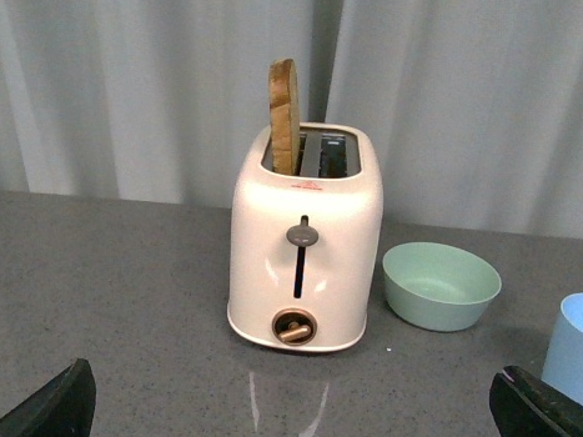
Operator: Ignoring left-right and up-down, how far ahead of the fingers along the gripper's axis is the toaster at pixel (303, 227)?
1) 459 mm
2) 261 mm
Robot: 2)
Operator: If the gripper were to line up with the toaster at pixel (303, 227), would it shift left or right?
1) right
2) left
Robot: 1)
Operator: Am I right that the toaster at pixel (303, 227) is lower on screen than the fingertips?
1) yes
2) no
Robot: 2)
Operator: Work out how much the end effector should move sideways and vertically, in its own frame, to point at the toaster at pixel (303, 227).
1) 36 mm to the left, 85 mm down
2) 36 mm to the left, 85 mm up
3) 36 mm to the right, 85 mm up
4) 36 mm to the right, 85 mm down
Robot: 4)
